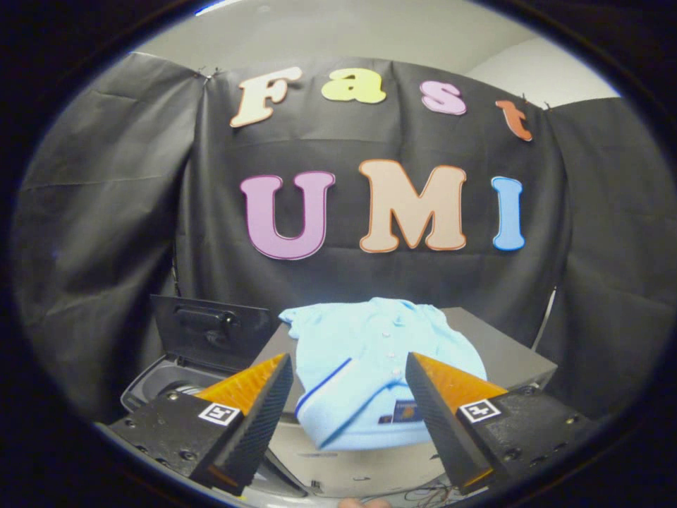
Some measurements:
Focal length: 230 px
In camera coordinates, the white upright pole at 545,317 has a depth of 69 centimeters.
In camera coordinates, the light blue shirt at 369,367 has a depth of 20 centimeters.
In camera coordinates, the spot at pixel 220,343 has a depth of 46 centimeters.
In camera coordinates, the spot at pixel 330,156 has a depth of 63 centimeters.
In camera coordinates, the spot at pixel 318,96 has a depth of 61 centimeters.
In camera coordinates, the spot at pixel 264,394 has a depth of 9 centimeters.
